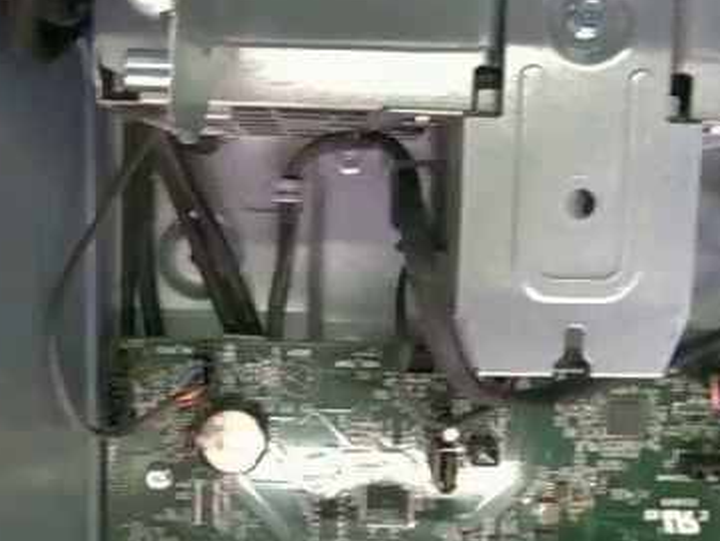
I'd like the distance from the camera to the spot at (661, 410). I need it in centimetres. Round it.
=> Maybe 25 centimetres.
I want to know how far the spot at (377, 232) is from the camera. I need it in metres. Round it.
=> 0.26 metres, roughly.
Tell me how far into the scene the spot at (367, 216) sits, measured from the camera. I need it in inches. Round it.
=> That's 10 inches.
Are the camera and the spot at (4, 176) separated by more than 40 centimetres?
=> no
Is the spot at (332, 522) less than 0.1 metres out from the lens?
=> no
